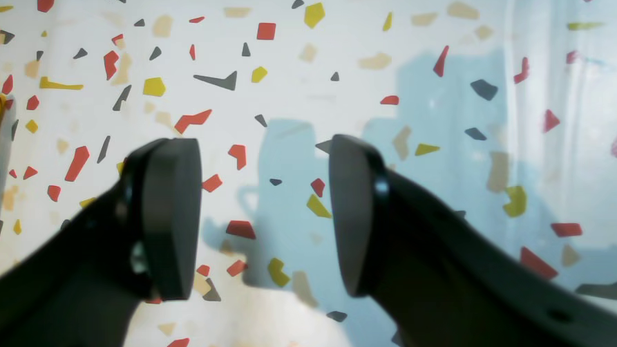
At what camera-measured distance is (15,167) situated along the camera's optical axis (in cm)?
19.7

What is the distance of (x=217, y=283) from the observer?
0.178 m

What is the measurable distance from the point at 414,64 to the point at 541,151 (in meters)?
0.063

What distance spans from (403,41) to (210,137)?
0.103m

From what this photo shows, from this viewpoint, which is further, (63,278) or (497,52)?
(497,52)

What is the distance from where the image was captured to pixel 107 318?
0.073 meters

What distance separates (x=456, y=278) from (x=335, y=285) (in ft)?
0.364

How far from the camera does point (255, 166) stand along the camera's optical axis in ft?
0.601

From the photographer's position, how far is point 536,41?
0.174 m

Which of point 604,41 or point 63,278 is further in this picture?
point 604,41

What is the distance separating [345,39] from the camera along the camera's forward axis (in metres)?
0.185

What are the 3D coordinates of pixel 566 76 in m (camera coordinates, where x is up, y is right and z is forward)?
(0.040, 0.106, 0.171)

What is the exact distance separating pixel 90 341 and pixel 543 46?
0.195 m

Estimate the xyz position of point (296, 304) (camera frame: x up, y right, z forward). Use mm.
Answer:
(-60, -6, 174)

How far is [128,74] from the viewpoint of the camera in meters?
0.196

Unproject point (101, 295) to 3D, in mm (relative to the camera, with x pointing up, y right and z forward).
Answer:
(-24, -41, 70)

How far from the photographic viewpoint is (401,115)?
0.178 metres

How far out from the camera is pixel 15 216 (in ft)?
0.633

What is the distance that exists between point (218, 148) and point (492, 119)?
12.4cm

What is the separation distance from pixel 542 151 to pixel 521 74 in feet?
0.111

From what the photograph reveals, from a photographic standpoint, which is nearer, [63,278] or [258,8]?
[63,278]
